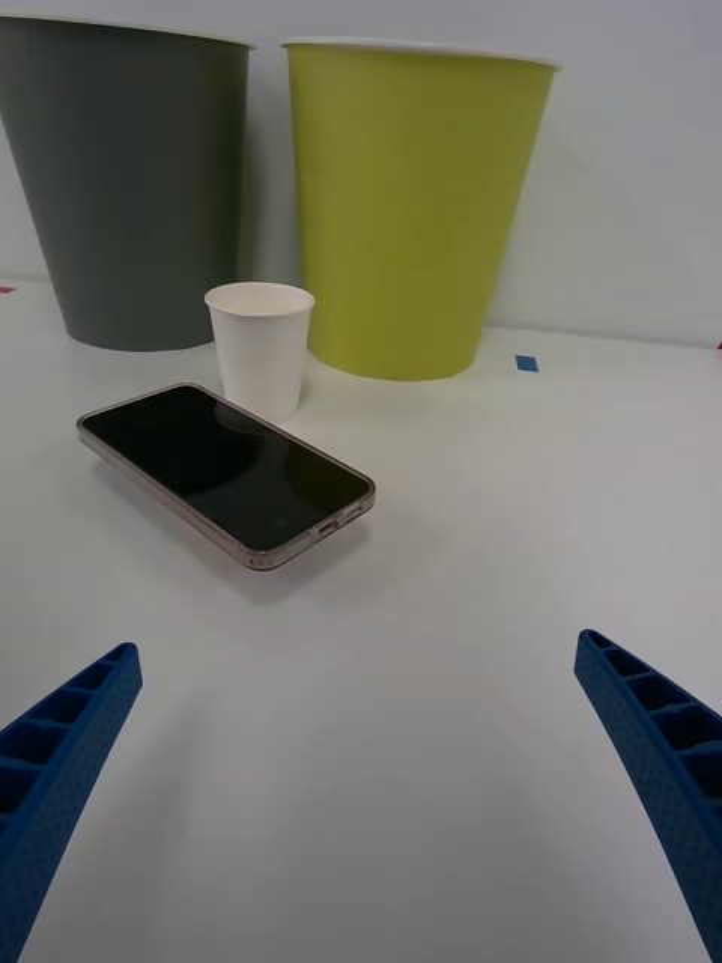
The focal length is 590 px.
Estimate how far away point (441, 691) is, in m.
0.238
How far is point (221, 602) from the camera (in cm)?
27.1
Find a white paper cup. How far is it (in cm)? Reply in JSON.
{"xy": [259, 346], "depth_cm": 37.4}
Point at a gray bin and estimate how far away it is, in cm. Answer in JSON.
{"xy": [128, 181], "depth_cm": 43.1}
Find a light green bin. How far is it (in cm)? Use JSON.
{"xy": [414, 211], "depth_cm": 41.5}
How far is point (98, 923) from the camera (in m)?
0.164
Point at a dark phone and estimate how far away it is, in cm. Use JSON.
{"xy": [226, 471], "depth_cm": 29.6}
